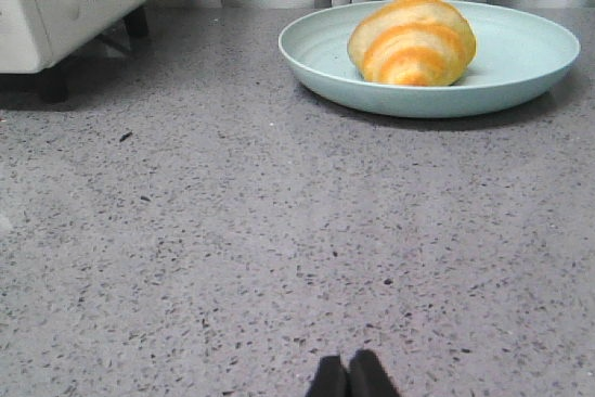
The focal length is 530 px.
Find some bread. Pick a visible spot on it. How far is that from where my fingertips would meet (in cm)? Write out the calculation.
Where the fingertips would meet: at (354, 393), depth ≈ 11.7 cm
Bread: at (412, 41), depth ≈ 32.4 cm
Ahead = object depth - fingertip depth = 32.4 - 11.7 = 20.7 cm
Right of the fingertips ≈ 3.6 cm
Down from the fingertips ≈ -15.7 cm
Distance = √(ahead² + right² + down²) = √(20.7² + 3.6² + (-15.7)²) = 26.2 cm
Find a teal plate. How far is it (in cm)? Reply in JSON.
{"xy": [519, 60], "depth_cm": 38.7}
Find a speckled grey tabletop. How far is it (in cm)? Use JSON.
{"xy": [163, 271], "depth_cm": 21.3}
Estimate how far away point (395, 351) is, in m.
0.180
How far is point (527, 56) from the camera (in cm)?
38.8
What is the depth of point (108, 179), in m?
0.271
